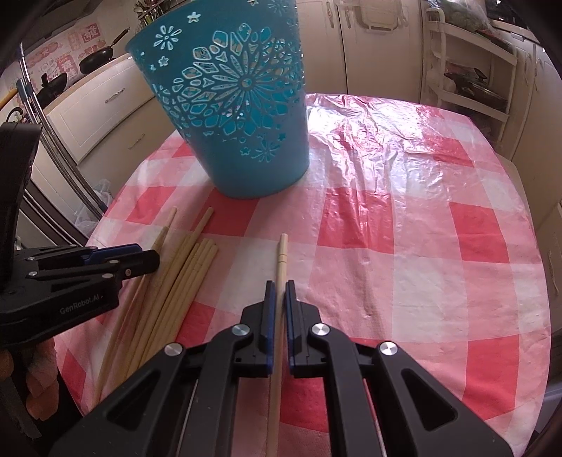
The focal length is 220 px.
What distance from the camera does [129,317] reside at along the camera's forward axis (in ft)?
0.441

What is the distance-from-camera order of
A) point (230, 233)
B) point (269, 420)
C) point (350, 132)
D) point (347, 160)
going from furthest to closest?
point (350, 132) → point (347, 160) → point (230, 233) → point (269, 420)

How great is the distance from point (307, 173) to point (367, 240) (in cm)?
8.6

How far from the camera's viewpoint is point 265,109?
0.119 meters

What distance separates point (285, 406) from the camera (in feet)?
0.292

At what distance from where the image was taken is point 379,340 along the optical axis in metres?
0.101

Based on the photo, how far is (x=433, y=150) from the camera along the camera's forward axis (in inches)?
7.03

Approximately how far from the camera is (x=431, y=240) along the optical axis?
127mm

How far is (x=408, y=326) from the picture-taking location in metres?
0.100

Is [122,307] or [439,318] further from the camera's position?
[122,307]

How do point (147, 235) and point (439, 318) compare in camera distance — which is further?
point (147, 235)

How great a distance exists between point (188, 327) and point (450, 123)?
0.380m

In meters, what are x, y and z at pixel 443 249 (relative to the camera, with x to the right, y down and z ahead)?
(0.114, 0.010, 0.121)

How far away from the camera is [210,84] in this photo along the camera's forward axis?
9.4 cm

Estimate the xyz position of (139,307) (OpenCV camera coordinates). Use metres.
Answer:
(-0.113, 0.058, 0.139)

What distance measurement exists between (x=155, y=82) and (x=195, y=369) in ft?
0.508

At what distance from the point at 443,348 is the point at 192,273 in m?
0.176
